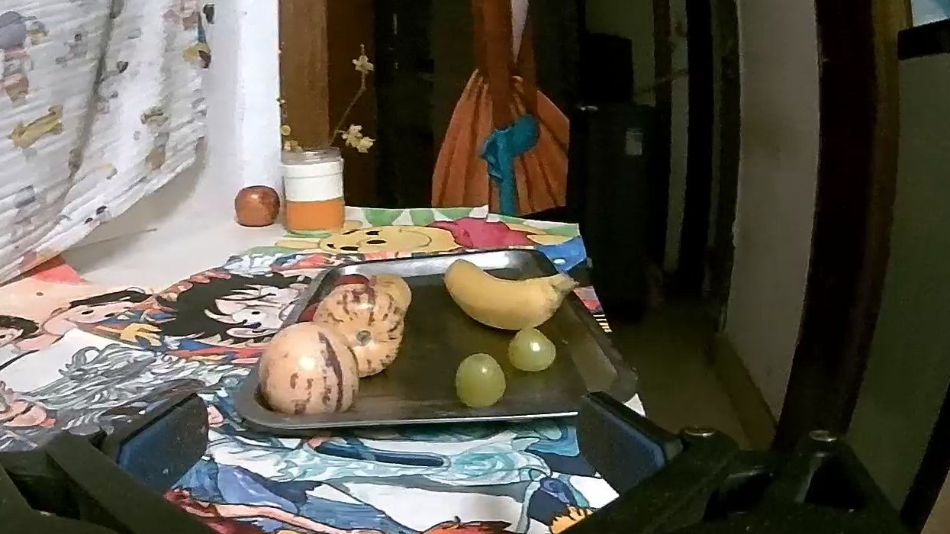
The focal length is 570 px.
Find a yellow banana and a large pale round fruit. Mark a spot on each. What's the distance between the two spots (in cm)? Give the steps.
Yellow banana: at (501, 303), depth ≈ 36.5 cm
Large pale round fruit: at (307, 368), depth ≈ 26.2 cm
Gap in the image plane ≈ 11.3 cm
Depth gap = 36.5 − 26.2 = 10.3 cm
Straight-line distance = √(gap in the image plane² + depth gap²) = √(11.3² + 10.3²) = 15.3 cm
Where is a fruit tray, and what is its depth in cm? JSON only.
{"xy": [413, 393], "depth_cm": 30.2}
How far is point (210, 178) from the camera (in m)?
0.793
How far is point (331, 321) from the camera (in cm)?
31.5
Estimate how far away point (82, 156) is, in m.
0.531
